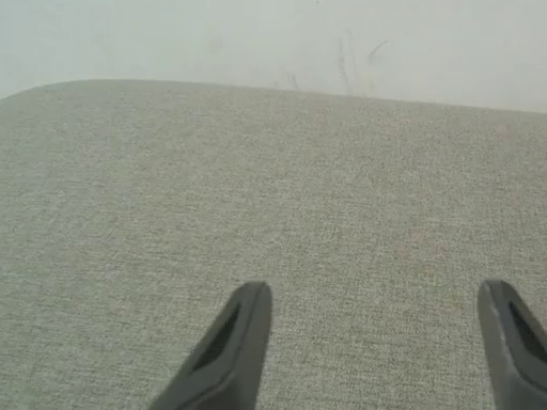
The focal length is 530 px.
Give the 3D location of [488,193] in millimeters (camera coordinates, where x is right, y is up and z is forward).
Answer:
(123, 7, 289)

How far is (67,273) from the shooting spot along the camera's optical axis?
10.88 inches

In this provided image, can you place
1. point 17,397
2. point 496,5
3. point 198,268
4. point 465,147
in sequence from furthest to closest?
point 496,5 > point 465,147 > point 198,268 > point 17,397

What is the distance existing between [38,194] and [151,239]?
0.306 feet

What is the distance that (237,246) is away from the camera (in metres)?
0.275

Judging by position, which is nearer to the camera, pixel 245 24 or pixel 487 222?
pixel 487 222

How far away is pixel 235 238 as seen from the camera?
28.1 cm

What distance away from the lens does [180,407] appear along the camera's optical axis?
3.07 inches

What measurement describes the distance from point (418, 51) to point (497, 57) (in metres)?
0.084

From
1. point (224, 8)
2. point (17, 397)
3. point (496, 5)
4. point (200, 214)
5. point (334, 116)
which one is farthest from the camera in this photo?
point (224, 8)

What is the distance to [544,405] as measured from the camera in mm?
66

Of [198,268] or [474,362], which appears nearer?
[474,362]

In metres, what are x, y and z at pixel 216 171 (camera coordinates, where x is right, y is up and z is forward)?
(-0.034, 0.021, 0.341)

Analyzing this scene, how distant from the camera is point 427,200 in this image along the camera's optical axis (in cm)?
29.2

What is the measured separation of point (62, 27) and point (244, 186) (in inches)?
17.71

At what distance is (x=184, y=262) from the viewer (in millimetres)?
270

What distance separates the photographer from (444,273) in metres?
0.239

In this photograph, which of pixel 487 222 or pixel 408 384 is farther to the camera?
pixel 487 222

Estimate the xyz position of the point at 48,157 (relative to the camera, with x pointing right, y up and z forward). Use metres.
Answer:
(-0.144, 0.031, 0.386)

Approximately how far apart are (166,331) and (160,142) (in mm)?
181

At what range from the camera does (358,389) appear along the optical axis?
0.198 metres

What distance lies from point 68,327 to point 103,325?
0.048 feet

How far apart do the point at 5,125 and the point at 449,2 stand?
40.3cm
